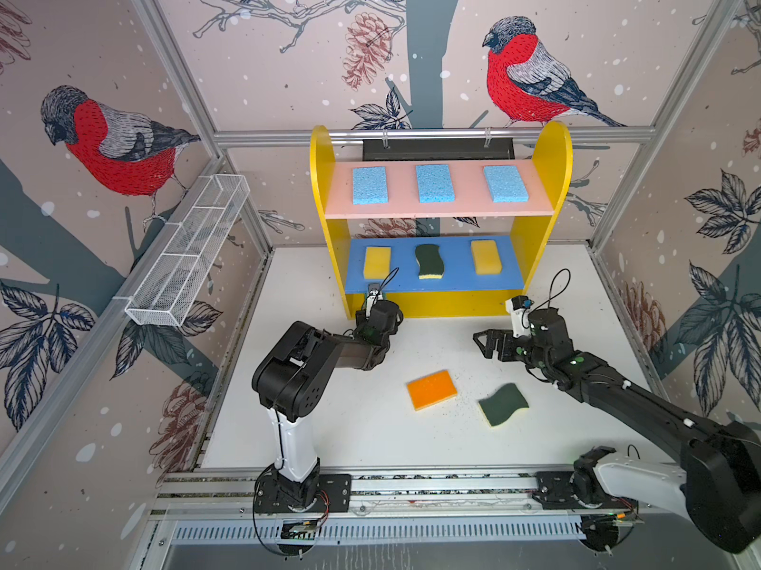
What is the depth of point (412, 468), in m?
0.797
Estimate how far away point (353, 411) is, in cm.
86.5
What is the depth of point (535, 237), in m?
0.796
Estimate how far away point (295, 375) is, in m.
0.515
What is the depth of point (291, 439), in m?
0.560
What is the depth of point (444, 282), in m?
0.953
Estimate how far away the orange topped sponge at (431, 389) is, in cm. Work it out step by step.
Real span ≈ 11.7 cm
Opposite edges: (410, 397), (452, 381)
Span in the image = sqrt((452 - 410)^2 + (397 - 381)^2) = 45 px
Focal length ≈ 350 px
Distance = focal length * real span / span in the image = 350 * 11.7 / 45 = 91.0 cm
